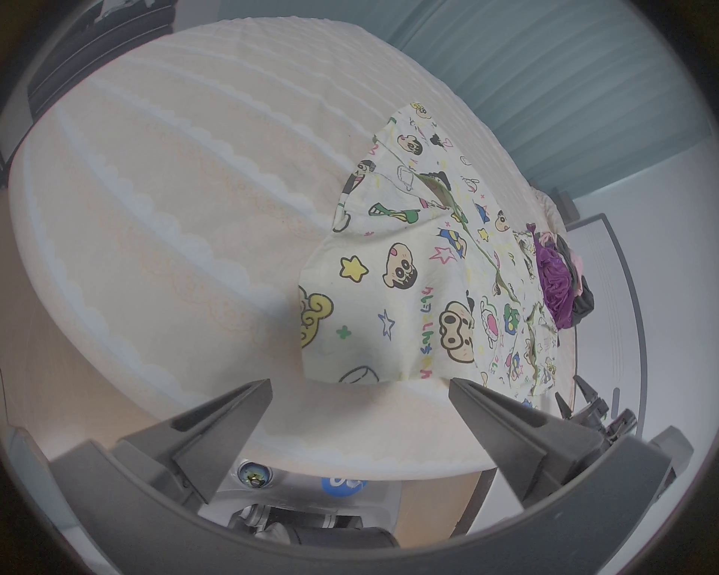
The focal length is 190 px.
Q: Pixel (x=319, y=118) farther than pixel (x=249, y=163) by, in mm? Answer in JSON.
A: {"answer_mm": 46}
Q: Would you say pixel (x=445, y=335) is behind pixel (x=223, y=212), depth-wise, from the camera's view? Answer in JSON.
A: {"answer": true}
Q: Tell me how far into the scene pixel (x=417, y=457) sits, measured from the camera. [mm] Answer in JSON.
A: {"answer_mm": 136}
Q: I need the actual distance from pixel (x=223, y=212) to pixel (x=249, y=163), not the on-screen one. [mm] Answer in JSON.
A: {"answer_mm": 50}
